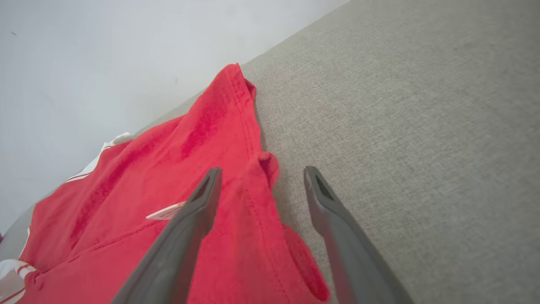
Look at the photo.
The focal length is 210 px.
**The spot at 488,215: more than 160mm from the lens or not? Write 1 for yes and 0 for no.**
0

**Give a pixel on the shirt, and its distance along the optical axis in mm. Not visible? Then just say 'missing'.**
225,141, 214mm

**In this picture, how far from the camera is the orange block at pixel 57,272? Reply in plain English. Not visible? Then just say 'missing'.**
missing

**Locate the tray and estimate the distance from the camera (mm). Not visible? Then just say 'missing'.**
missing

